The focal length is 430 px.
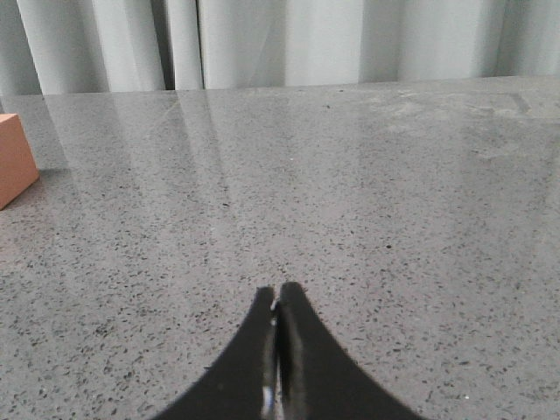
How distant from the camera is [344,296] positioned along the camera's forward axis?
0.23 meters

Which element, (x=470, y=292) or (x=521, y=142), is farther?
(x=521, y=142)

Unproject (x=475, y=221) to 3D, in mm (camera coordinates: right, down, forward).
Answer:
(131, 14, 286)

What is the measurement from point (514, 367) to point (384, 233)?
112 mm

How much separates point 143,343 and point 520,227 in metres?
0.24

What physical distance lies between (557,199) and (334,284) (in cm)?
18.4

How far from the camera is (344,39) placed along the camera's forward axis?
0.60 meters

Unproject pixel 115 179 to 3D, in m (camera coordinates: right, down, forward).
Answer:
(-0.141, -0.017, 0.377)

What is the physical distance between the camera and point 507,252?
0.25 metres

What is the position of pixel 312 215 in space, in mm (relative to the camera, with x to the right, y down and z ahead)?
(25, 11, 305)

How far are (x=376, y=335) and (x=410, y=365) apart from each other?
0.82 inches

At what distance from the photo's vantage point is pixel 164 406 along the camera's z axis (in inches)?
7.02

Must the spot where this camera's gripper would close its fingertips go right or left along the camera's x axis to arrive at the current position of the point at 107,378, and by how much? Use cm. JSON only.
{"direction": "left", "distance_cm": 7.8}

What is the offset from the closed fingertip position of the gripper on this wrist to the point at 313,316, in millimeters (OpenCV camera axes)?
(5, -7, -23)

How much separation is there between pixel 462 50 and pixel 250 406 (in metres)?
0.64

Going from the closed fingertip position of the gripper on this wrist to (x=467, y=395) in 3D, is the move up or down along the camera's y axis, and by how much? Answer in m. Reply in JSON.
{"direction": "down", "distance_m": 0.046}

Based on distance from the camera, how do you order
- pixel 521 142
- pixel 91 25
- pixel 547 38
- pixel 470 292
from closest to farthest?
pixel 470 292
pixel 521 142
pixel 547 38
pixel 91 25

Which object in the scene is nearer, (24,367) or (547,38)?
(24,367)

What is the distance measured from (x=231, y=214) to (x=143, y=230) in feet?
0.20

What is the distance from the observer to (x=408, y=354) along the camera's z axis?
0.19 metres

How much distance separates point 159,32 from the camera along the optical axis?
63.1 cm

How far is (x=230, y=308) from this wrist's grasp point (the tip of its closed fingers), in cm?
11.6

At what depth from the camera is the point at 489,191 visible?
0.32 meters

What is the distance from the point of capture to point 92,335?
0.706 ft

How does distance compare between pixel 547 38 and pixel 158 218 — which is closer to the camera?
pixel 158 218

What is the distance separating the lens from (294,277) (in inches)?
9.64

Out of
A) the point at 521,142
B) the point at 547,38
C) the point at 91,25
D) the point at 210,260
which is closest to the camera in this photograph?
the point at 210,260
